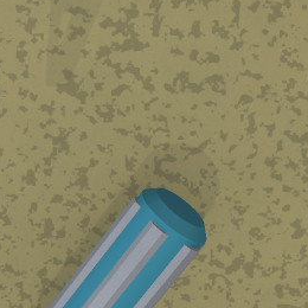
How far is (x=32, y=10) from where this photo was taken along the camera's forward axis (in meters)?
0.187

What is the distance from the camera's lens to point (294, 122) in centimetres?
20.0

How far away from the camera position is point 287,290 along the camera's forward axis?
0.218 m

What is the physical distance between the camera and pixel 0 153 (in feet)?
0.657

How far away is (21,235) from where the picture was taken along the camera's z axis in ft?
0.686

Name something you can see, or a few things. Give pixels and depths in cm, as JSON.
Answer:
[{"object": "screwdriver", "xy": [108, 296], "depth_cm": 18.9}]

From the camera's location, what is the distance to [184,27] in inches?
7.50
